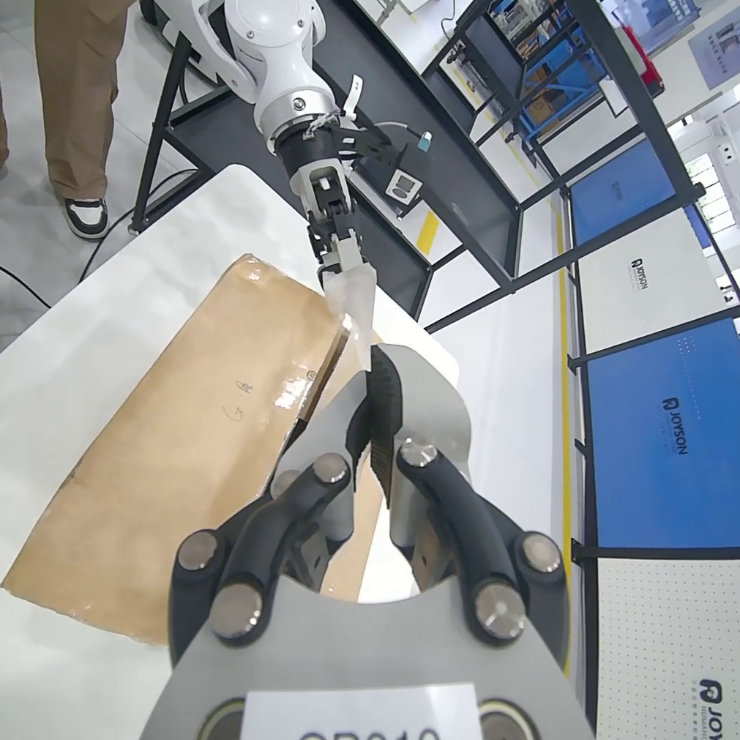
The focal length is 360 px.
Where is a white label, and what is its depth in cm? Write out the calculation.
Pixel: (442, 711)
Edge pixels: (244, 711), (478, 711)
Size in the image = 478 - 244 = 234 px
Physical size ≈ 3.5 cm
Depth = focal length * physical size / size in the image = 360 * 3.5 / 234 = 5.4 cm
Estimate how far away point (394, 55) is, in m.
0.759
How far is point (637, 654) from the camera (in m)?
1.576
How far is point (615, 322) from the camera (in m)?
2.608
